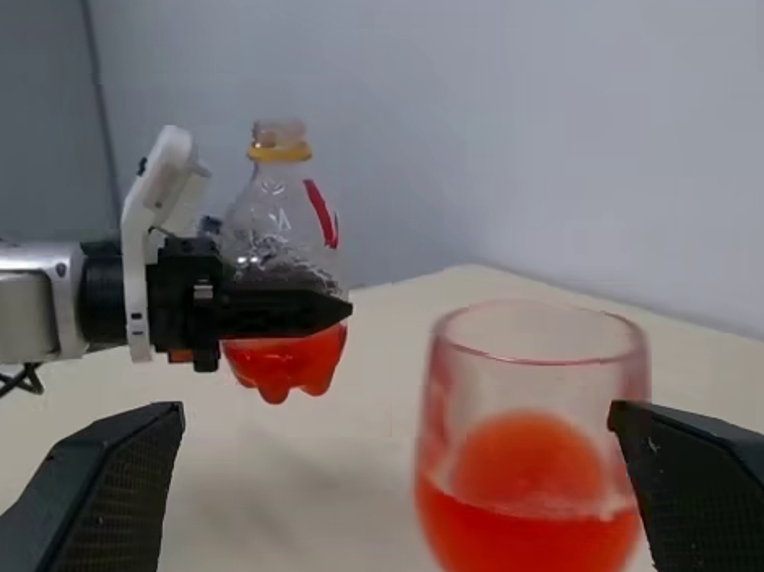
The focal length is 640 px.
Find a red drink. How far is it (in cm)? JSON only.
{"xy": [277, 368], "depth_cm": 33.0}
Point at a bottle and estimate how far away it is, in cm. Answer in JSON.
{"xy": [280, 233], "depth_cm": 30.8}
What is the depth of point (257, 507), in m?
0.406
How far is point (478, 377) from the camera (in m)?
0.169
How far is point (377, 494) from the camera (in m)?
0.413
